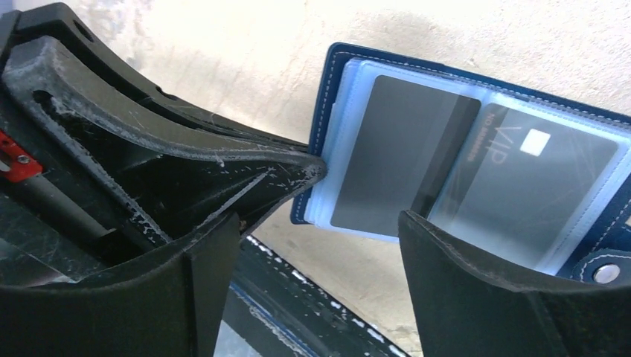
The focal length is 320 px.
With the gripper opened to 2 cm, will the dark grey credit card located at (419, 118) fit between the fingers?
no
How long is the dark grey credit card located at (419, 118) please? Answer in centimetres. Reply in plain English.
It comes to about 8.4 cm.
